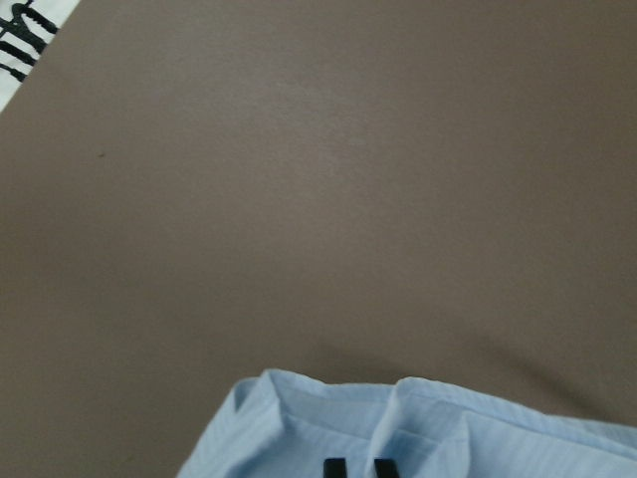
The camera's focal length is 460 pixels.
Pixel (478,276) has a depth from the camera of 7.8 in.
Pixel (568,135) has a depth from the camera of 8.0 in.
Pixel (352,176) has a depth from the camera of 8.8 in.
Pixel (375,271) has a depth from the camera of 8.3 in.
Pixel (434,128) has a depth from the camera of 8.6 in.
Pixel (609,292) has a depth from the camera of 7.3 in.
